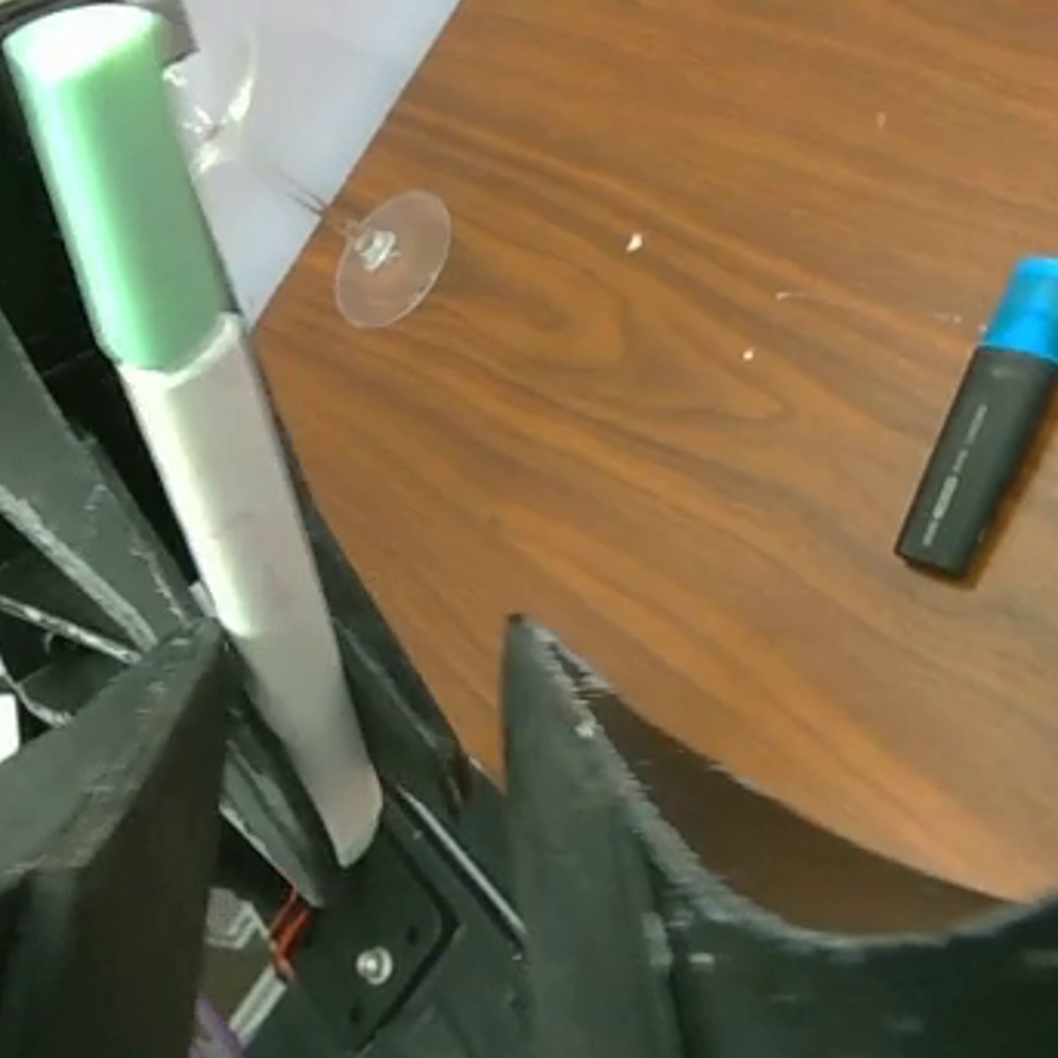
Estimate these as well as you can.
Looking at this photo, what's the depth of the blue cap near <1050, 294>?
A. 6.6in B. 22.2in C. 14.9in D. 9.9in
Answer: C
What width must the gripper clear to close on the green cap near <84, 63>?
Answer: 0.5in
The green cap near <84, 63>: how long?
A. 1.3in B. 2.2in
Answer: A
